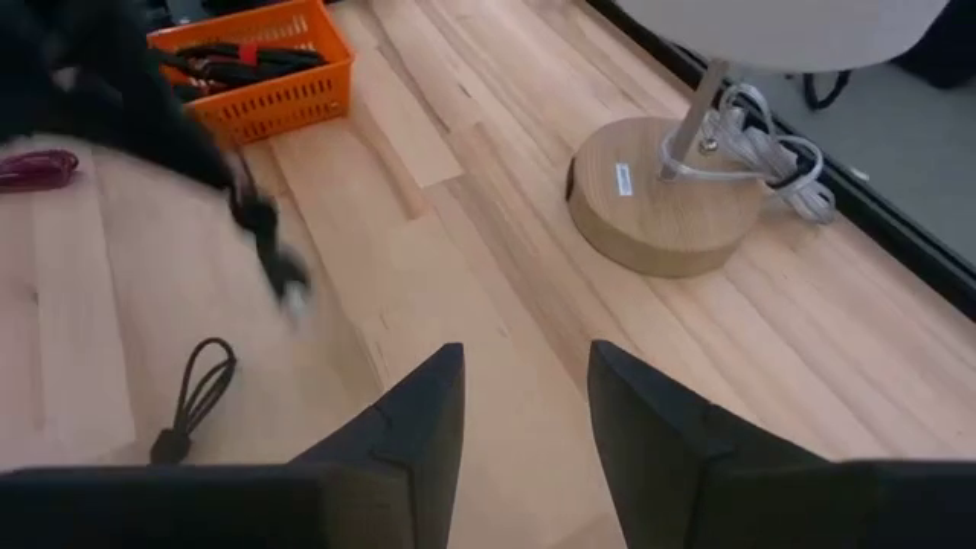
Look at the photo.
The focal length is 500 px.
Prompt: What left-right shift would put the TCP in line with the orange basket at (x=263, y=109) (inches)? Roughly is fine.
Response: Left: 8 in

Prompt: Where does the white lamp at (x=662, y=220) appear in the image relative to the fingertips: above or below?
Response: Above

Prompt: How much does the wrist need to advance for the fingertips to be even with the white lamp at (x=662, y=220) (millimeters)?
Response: Approximately 245 mm

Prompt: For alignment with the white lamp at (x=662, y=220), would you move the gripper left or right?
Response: Right

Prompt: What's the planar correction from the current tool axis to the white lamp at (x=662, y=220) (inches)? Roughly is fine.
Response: Right: 5 in; down: 1 in

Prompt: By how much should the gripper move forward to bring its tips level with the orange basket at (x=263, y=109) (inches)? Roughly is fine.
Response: Approximately 13 in

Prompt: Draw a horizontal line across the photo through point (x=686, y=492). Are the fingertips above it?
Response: Yes

